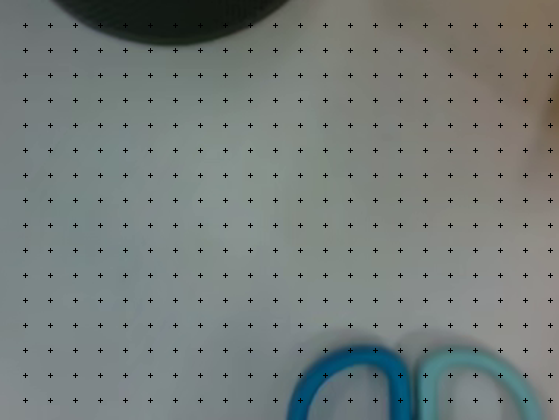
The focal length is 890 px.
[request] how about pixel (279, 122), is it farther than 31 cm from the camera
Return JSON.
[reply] {"answer": false}
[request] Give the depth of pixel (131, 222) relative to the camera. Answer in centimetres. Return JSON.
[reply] {"answer_cm": 19.8}
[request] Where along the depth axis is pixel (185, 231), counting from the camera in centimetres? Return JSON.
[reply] {"answer_cm": 19.8}
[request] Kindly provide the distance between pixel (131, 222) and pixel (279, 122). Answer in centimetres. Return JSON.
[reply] {"answer_cm": 4.0}
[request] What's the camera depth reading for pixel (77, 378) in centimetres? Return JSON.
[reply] {"answer_cm": 19.4}
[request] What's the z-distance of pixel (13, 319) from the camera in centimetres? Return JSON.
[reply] {"answer_cm": 19.5}
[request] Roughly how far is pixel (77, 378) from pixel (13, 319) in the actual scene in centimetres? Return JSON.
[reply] {"answer_cm": 1.9}
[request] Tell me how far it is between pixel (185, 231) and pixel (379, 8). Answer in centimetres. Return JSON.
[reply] {"answer_cm": 6.8}
